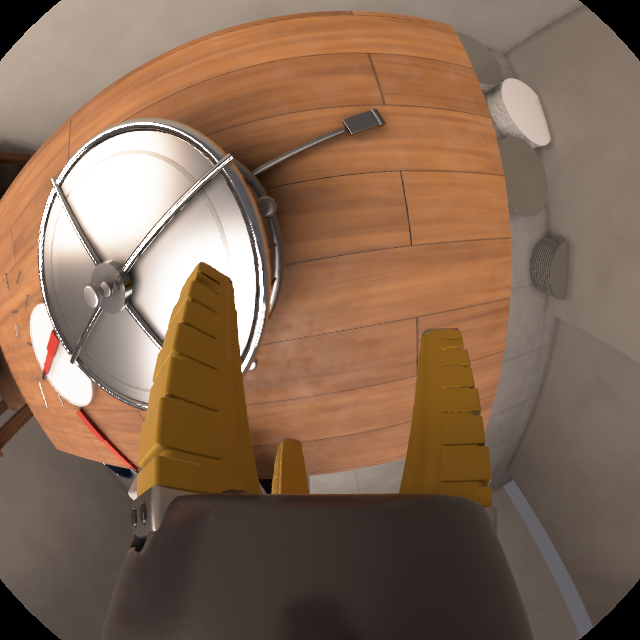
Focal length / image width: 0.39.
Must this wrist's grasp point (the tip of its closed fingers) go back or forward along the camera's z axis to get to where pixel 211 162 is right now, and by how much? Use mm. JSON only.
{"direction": "forward", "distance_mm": 47}

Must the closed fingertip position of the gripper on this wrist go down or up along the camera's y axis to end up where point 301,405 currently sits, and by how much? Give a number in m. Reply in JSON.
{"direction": "down", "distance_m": 0.136}

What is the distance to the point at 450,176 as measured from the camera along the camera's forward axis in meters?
0.32

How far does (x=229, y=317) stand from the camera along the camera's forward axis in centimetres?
8.8

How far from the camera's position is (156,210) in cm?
19.5

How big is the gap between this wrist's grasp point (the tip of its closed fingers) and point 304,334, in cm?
27.0

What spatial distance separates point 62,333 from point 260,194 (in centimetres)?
37.9

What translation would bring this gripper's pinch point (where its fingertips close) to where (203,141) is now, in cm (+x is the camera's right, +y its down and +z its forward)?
(-10.3, -18.9, 3.4)

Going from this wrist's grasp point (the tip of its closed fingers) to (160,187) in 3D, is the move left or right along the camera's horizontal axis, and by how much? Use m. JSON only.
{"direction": "left", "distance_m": 0.155}

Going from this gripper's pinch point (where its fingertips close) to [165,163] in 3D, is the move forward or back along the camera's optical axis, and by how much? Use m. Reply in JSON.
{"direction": "forward", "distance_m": 0.043}

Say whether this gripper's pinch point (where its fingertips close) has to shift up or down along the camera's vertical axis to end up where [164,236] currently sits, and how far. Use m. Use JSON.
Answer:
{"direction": "up", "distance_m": 0.110}

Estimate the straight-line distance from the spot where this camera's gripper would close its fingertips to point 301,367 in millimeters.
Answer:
297

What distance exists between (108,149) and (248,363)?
0.30 m

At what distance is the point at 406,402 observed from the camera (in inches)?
18.17

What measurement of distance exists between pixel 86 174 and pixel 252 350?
30.4 centimetres

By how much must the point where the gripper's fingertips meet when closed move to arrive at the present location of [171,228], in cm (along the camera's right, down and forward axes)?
(-14.4, -11.6, 7.0)

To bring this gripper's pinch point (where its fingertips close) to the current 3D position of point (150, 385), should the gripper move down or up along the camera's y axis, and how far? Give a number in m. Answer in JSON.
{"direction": "down", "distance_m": 0.063}

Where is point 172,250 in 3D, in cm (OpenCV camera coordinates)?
(-14.8, -7.0, 21.2)

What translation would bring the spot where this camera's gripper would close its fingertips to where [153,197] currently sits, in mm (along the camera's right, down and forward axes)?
(-164, -149, 56)

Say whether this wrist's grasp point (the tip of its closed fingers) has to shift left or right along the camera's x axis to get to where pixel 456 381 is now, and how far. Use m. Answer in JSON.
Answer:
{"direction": "right", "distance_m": 0.054}
